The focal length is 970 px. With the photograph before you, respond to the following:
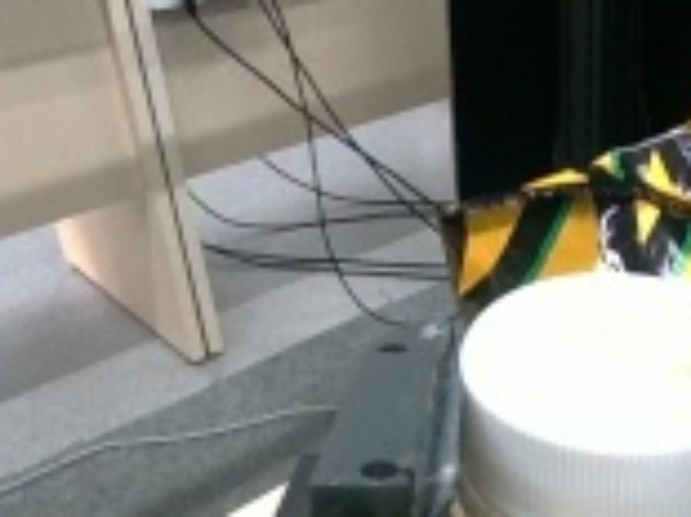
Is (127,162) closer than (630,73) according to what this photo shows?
No

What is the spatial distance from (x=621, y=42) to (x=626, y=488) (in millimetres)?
1312

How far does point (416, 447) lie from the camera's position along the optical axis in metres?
0.078

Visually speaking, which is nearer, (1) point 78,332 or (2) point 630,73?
(2) point 630,73

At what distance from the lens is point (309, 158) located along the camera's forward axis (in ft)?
6.879

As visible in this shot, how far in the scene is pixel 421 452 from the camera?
0.255ft

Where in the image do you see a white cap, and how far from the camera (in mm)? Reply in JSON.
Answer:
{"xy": [608, 381], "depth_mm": 85}

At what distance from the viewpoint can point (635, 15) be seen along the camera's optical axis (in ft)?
4.241

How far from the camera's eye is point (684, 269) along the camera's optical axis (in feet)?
0.640

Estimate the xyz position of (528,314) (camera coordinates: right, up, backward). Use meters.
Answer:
(0.018, -0.006, -0.096)

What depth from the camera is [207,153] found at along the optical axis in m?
1.615

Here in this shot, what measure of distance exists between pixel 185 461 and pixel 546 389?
58.72 inches

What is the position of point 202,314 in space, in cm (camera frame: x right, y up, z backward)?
(-23.2, -9.7, -171.0)

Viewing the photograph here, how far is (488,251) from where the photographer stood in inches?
7.31

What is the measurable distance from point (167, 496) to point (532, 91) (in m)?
0.791

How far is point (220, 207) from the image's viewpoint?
7.278 feet

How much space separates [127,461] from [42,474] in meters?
0.122

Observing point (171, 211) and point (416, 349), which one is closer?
point (416, 349)
